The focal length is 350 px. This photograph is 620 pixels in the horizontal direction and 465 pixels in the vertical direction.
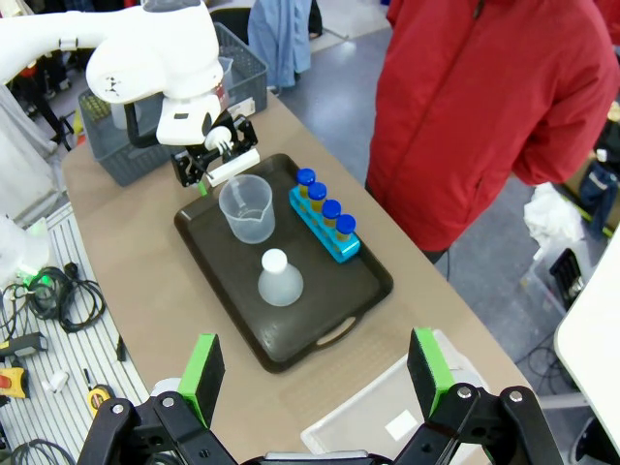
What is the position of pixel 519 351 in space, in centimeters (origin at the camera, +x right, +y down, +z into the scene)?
(101.6, 54.6, 144.4)

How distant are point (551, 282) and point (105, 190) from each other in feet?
6.229

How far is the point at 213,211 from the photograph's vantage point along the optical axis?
2.390 feet

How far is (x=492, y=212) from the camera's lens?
1.747 meters

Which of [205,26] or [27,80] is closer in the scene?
[205,26]

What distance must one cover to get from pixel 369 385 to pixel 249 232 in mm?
347

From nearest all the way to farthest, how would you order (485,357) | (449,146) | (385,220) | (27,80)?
(449,146) → (485,357) → (385,220) → (27,80)

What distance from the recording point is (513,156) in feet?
1.644

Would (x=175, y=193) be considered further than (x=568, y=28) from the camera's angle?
Yes

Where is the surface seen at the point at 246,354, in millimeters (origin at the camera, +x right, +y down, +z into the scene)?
(-117, 210, 612)

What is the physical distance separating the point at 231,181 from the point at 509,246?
160.0 centimetres

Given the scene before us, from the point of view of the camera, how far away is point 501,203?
1769mm

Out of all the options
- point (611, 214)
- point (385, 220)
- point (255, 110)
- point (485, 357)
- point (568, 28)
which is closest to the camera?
point (568, 28)

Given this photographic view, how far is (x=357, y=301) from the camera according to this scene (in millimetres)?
649

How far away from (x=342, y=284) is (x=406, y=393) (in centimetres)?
23.9

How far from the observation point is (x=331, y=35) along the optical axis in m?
2.438

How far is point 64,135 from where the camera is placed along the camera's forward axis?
1825 millimetres

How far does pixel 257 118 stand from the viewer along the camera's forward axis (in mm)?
845

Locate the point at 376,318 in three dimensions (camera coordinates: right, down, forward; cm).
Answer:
(12.2, 14.8, 63.9)

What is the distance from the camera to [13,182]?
4.847 feet

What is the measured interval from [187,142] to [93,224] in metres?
0.464

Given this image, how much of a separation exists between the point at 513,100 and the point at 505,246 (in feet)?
4.843
